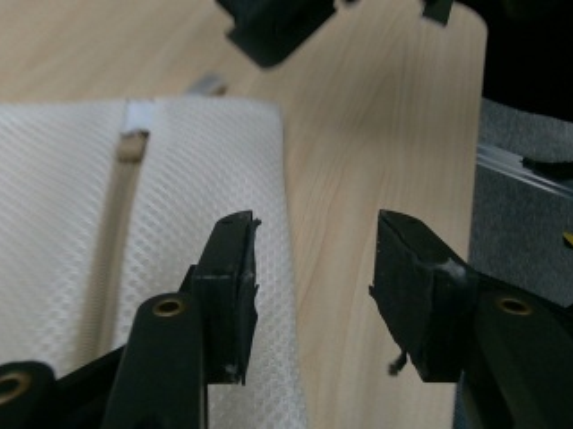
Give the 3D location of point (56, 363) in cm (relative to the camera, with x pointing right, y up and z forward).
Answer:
(-8.4, -5.4, 14.0)

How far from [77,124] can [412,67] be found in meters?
0.217

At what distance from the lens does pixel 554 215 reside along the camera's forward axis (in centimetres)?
115.6

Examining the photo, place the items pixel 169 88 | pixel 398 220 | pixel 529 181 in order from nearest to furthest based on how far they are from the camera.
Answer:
pixel 398 220, pixel 169 88, pixel 529 181

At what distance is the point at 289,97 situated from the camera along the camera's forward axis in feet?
0.769

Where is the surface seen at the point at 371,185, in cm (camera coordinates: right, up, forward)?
(4.6, 1.6, 21.1)

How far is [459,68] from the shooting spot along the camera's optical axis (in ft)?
0.925

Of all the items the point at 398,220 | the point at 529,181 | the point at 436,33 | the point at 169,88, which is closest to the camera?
the point at 398,220

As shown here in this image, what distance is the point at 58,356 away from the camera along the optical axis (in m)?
0.141

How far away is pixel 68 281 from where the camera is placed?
6.14 inches

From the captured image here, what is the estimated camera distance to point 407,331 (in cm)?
8.0

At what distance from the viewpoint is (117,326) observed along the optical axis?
5.92 inches

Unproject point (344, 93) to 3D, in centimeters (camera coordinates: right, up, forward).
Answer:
(3.7, 7.6, 24.5)

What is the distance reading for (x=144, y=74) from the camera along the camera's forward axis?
0.221 metres

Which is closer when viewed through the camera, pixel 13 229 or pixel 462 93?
pixel 13 229

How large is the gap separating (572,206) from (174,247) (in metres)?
1.380

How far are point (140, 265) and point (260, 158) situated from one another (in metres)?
0.081

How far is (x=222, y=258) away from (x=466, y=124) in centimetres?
22.6

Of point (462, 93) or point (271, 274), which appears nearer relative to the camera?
point (271, 274)

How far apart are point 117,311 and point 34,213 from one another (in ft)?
0.193

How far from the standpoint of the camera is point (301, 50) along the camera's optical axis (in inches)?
10.16

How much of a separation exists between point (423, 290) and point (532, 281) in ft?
3.766
